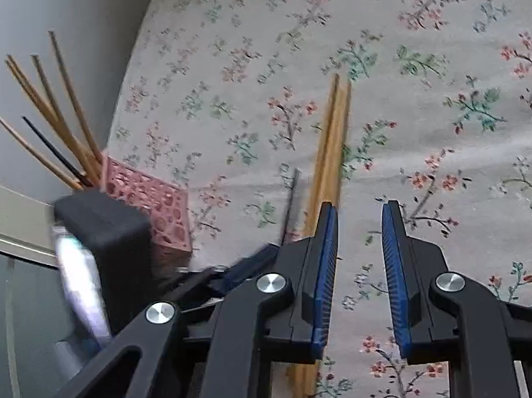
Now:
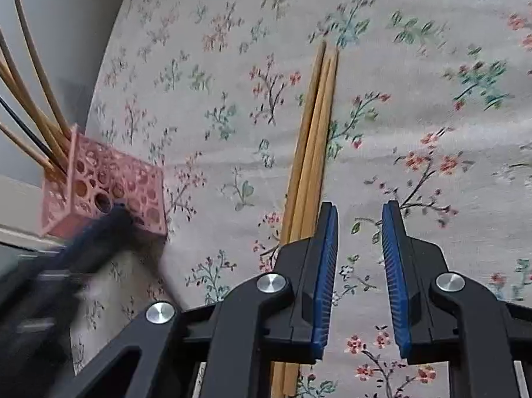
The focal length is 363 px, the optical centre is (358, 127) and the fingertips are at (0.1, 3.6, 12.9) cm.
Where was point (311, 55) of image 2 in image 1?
[325, 86]
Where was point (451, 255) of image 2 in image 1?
[452, 259]
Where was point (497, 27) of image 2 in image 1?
[491, 57]
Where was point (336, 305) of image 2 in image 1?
[352, 309]
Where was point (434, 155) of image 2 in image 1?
[436, 174]
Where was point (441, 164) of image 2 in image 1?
[443, 181]
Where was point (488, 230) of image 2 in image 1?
[486, 238]
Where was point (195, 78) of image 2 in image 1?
[216, 107]
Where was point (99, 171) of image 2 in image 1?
[128, 192]
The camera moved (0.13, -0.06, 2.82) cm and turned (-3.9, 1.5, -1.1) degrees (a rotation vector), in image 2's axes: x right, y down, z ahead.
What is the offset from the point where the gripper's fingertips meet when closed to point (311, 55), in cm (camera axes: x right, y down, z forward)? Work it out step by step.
Match in image 1: (325, 86)
Lens distortion: small
Corrected for the turn = (325, 86) rotated by (3.9, -1.5, 1.1) degrees = (316, 60)
Disparity in x = 316 − 311 = 5 px, too small to triangulate
Estimated depth ≈ 26.5 cm
Right of the camera ≈ -3.5 cm
Down from the camera ≈ -5.4 cm
Offset = (right, down, depth) − fingertips = (-3.5, -5.4, 26.5) − (0.1, 3.6, 12.9) = (-3.6, -9.0, 13.6) cm
Is that point where the fingertips would close? no
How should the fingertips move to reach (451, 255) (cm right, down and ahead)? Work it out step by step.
Match in image 1: (452, 259)
Lens distortion: too large to triangulate
Estimated depth ≈ 17.7 cm
Right of the camera ≈ 4.9 cm
Down from the camera ≈ 6.7 cm
Offset = (right, down, depth) − fingertips = (4.9, 6.7, 17.7) − (0.1, 3.6, 12.9) = (4.8, 3.1, 4.8) cm
Is that point where the fingertips would close? no
